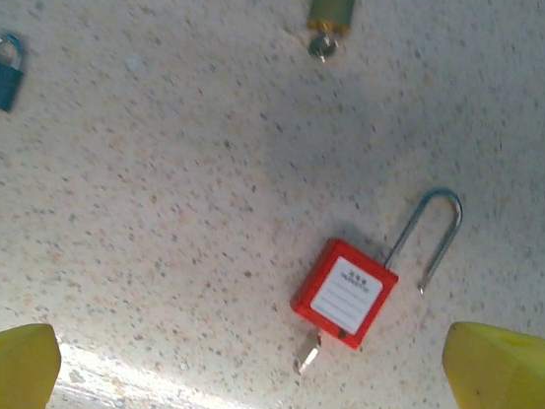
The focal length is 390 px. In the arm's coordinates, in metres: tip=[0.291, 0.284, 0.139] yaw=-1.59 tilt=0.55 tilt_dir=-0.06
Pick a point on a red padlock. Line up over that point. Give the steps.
Red padlock: at (345, 293)
Spot straight below the gripper: (243, 282)
Error right in the picture ≈ 0.051 m
Error up in the picture ≈ -0.004 m
Picture right, in the arm's axes = (cos(yaw), sin(yaw)) = (cos(-1.59), sin(-1.59)) = (-0.019, -1.000)
Picture up, in the arm's axes = (-sin(yaw), cos(yaw)) = (1.000, -0.019)
Move = error right × picture right + error up × picture up = 0.051 × (-0.019, -1.000) + (-0.004) × (1.000, -0.019) = (-0.005, -0.051) m
Target = tip + move = (0.291, 0.284) + (-0.005, -0.051) = (0.286, 0.233) m
Length of the move = √((-0.005)² + (-0.051)²) = 0.051 m
Lined up to begin with (within 0.02 m)? 0.051 ≥ 0.02, so no
